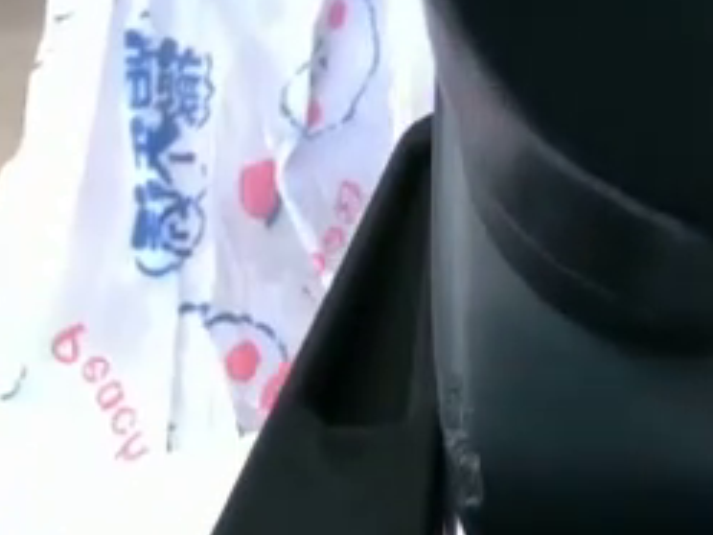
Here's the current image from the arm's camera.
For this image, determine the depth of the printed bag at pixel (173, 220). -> The printed bag at pixel (173, 220) sits about 16.6 in away.
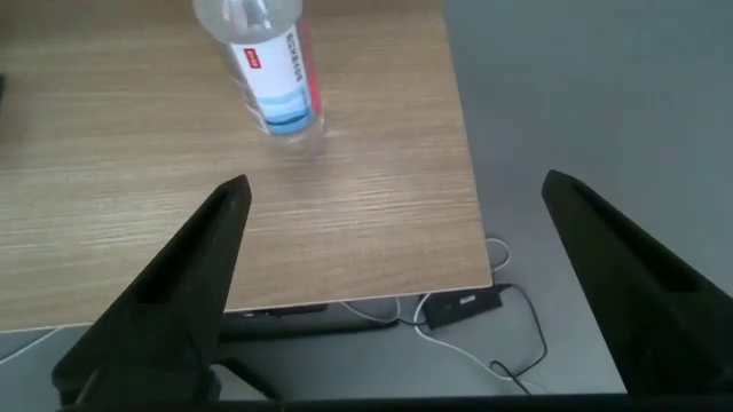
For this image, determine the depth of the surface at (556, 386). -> The surface at (556, 386) sits about 38.2 in away.
